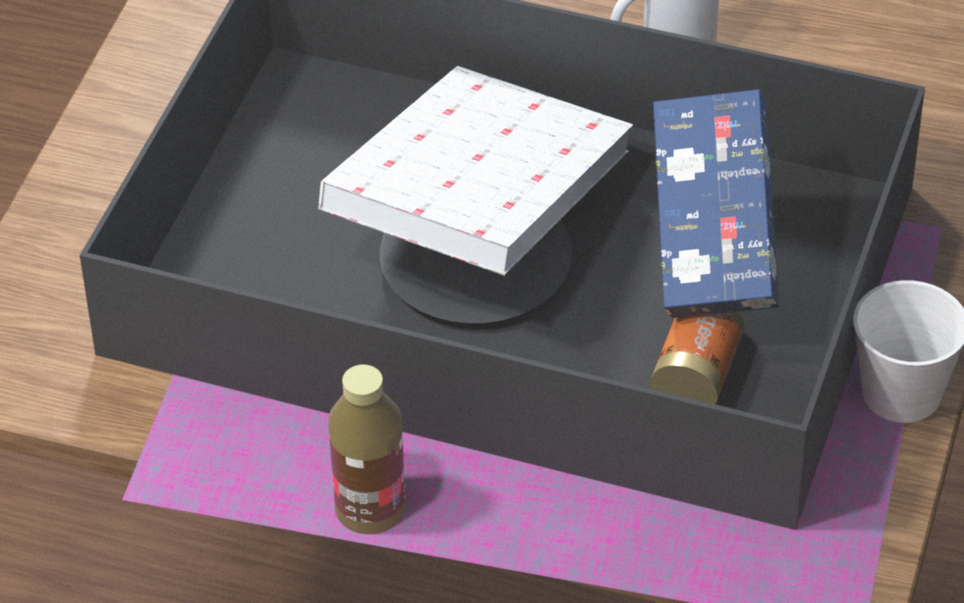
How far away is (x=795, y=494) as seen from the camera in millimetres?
2383

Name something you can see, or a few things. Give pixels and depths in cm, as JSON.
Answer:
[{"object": "book", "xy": [476, 169], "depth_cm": 254.1}, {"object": "cup", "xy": [907, 347], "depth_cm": 251.6}]

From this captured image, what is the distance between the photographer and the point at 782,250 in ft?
8.587

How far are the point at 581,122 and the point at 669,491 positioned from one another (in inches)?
14.54

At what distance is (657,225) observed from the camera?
263.9 cm

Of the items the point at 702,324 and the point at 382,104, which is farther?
the point at 382,104

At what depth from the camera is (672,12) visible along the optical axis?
2.706 m

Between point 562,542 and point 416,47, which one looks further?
point 416,47

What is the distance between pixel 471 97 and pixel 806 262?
1.055ft

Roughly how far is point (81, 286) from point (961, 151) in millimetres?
777

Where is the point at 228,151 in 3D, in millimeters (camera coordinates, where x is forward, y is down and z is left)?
(2709, -133, 224)

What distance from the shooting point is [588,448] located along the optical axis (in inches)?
95.52

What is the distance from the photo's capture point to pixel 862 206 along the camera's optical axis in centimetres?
265.2

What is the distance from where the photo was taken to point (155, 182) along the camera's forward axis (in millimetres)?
2581

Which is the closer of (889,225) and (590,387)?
(590,387)

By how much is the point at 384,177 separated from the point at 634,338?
0.248 m

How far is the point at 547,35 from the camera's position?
2.677 m

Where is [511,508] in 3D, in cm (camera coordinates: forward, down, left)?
(243.3, 16.4, -2.4)
